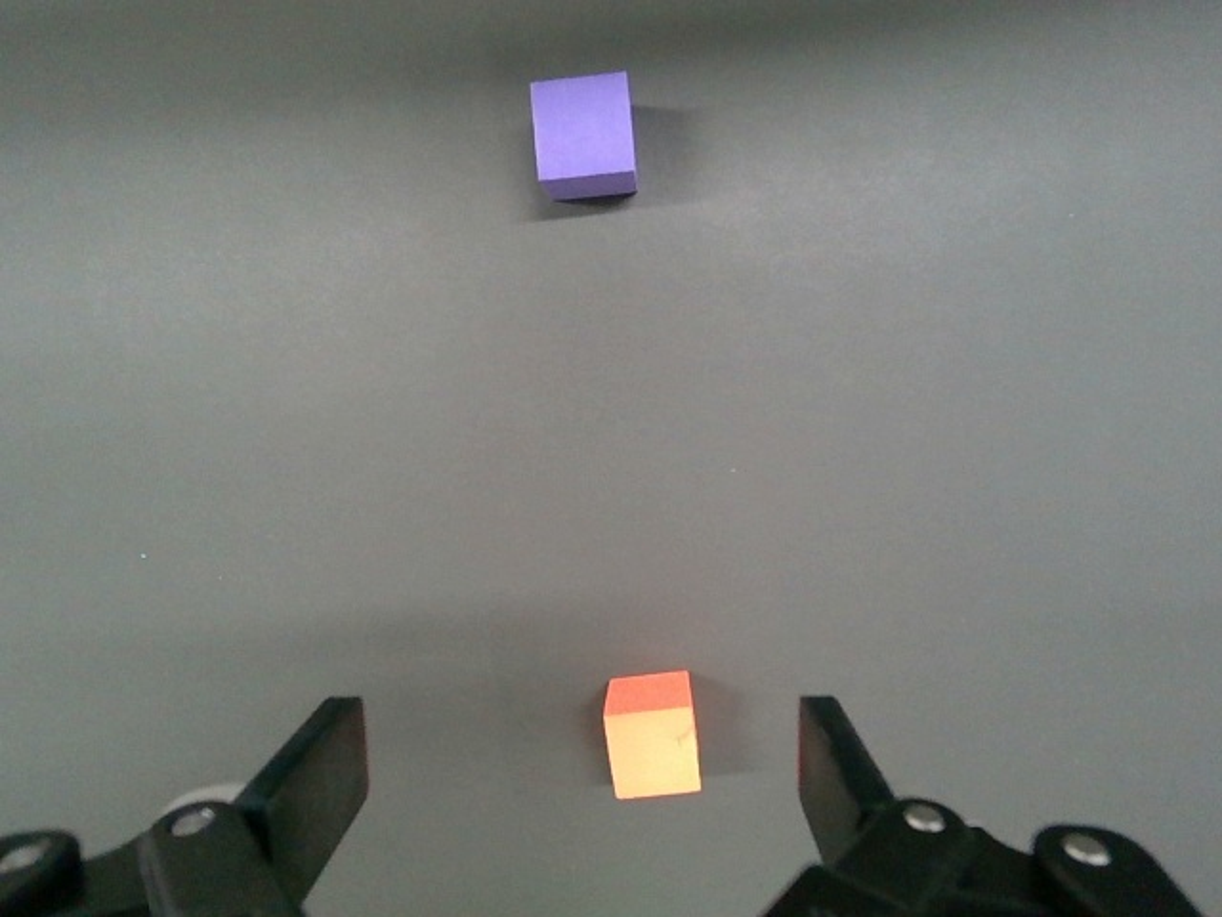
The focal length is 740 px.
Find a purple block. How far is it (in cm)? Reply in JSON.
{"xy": [583, 113], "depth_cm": 45.9}
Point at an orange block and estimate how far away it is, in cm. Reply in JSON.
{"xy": [646, 711], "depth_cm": 50.9}
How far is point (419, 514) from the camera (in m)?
0.557
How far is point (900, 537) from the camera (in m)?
0.536
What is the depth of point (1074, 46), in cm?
48.6
